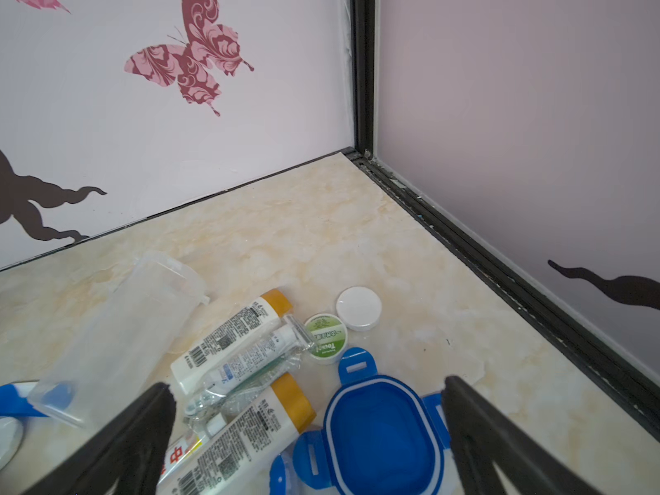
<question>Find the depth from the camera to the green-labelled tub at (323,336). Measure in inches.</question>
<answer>10.6</answer>
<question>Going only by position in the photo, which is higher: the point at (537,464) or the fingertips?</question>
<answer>the fingertips</answer>
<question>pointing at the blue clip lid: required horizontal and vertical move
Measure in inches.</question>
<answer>right 2.2; down 5.2</answer>
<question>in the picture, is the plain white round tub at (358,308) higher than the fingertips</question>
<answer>yes</answer>
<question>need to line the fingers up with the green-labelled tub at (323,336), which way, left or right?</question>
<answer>right</answer>
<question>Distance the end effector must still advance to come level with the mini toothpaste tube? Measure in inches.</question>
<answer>4.4</answer>
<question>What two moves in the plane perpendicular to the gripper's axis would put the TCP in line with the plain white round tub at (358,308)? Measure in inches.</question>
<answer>right 2.0; down 3.9</answer>
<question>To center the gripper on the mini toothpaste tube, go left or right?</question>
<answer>left</answer>
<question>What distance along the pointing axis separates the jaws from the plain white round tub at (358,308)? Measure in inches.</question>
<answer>6.4</answer>
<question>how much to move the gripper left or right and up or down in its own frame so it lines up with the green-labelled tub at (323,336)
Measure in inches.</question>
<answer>right 0.6; down 4.4</answer>
